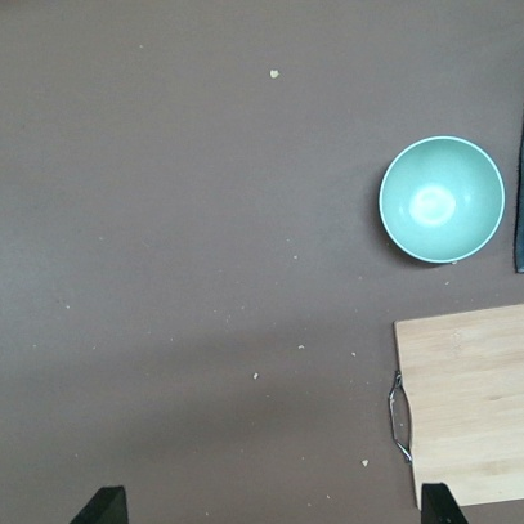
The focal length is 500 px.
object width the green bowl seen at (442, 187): 13.2 cm.
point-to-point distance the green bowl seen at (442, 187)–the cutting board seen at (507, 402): 26.5 cm.
